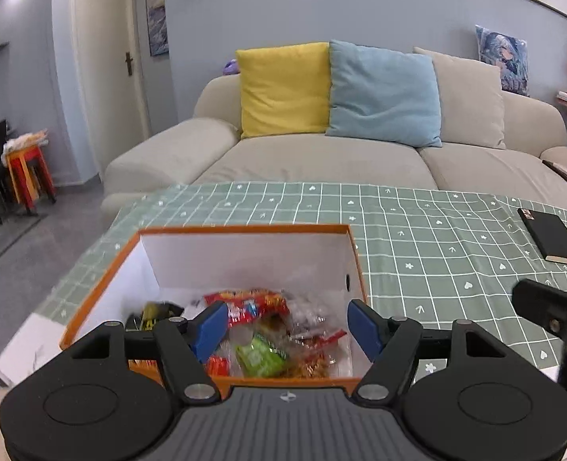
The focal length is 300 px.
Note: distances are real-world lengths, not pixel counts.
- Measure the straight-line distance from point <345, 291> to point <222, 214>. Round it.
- 35 cm
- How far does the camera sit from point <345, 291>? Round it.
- 40 cm
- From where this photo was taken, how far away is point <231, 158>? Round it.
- 95 cm
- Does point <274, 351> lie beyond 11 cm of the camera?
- yep
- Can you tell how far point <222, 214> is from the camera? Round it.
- 65 cm
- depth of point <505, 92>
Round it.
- 101 cm
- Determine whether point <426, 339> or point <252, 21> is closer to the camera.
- point <426, 339>
